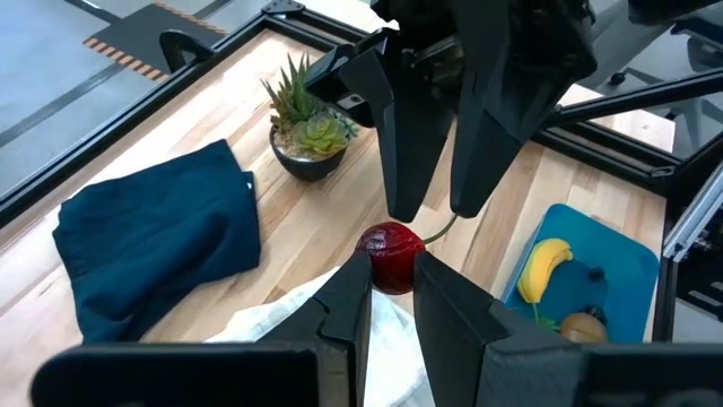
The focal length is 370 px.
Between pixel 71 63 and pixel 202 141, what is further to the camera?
pixel 71 63

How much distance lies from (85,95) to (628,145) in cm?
215.9

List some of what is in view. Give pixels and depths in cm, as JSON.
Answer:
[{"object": "red berry", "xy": [393, 251], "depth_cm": 10.7}, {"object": "small spiky plant", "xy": [307, 124], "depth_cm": 45.7}]

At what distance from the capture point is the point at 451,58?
0.555 ft

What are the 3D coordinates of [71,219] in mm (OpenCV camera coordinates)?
(-351, 16, 435)

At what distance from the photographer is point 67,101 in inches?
67.69

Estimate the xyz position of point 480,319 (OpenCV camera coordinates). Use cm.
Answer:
(2.1, 2.0, 6.6)

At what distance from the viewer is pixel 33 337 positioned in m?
0.374

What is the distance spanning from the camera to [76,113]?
5.509ft

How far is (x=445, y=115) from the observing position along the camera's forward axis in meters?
0.183

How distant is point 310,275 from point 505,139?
0.339 m

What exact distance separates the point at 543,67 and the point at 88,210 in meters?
0.510

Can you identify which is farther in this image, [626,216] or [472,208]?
[626,216]

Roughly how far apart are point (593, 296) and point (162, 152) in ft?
1.959

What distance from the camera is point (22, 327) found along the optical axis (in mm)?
378

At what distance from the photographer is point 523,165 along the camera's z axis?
55.0 centimetres

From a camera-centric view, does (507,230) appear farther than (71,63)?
No

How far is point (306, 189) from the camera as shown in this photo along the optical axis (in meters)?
0.498
